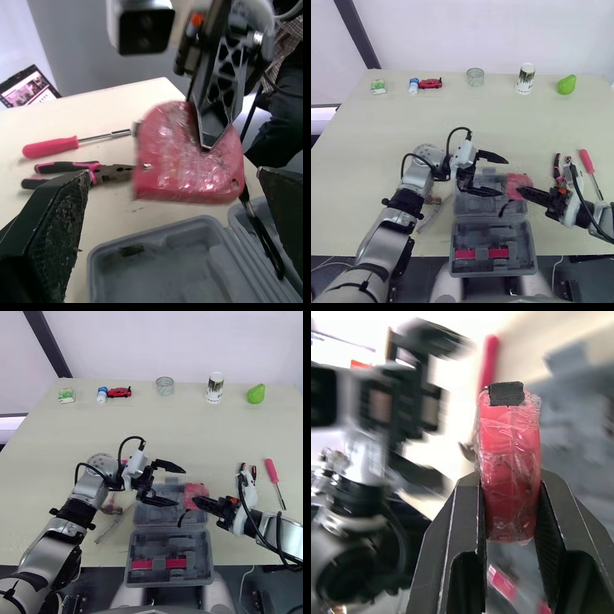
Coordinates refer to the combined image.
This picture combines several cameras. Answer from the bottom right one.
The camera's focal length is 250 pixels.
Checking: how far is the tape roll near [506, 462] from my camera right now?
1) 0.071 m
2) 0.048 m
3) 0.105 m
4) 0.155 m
1
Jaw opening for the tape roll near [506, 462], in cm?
1.9 cm
